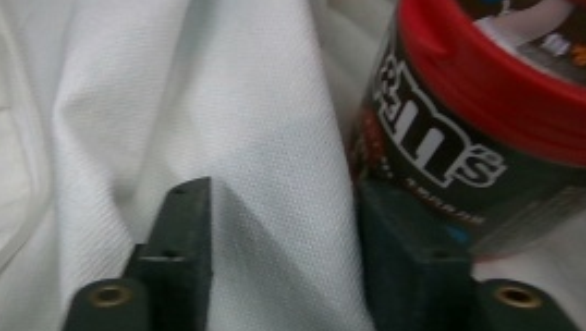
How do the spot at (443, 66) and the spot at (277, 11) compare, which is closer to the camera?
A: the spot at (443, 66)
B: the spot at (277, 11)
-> A
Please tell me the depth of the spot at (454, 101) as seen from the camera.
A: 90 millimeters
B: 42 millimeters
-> A
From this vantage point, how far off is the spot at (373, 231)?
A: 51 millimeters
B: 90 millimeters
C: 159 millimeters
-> B
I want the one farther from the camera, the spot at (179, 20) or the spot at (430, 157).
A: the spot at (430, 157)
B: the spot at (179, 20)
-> B
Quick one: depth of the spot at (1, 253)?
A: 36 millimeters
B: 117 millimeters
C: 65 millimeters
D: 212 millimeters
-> B
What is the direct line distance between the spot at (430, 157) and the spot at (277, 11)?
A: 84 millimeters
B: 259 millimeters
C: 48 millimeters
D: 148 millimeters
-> C
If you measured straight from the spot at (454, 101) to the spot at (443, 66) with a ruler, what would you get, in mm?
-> 7 millimeters
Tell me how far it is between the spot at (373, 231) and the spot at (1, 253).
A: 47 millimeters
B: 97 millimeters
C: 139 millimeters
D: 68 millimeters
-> B
